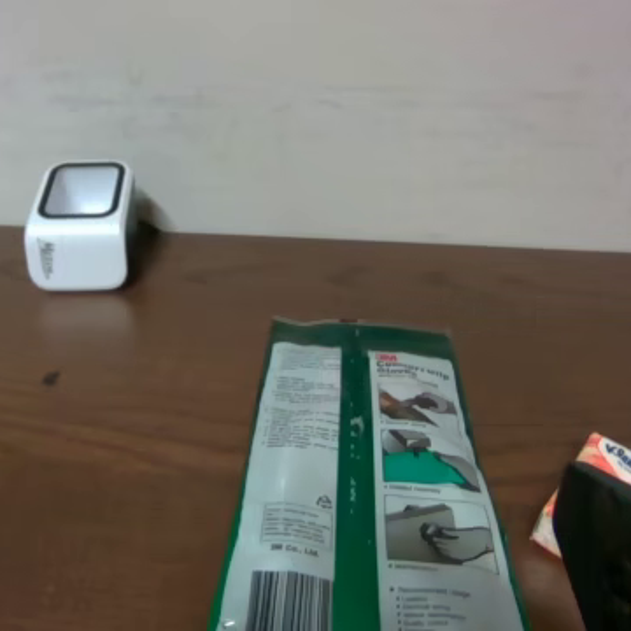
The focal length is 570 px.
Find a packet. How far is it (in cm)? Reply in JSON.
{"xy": [370, 551], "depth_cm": 26.7}
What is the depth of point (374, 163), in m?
0.578
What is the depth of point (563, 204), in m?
0.575
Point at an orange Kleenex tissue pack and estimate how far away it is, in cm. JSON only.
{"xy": [619, 458], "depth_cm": 29.7}
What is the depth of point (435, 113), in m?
0.546
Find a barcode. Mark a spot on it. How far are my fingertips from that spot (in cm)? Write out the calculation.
Where the fingertips would meet: pixel (256, 521), depth ≈ 9.5 cm
Barcode: pixel (291, 596), depth ≈ 24.5 cm
Forward = object depth − fingertip depth = 24.5 − 9.5 = 15.0 cm
Right of the fingertips ≈ 1.5 cm
Down from the fingertips ≈ 8.8 cm
Total distance = √(forward² + right² + down²) = √(15.0² + 1.5² + 8.8²) = 17.5 cm
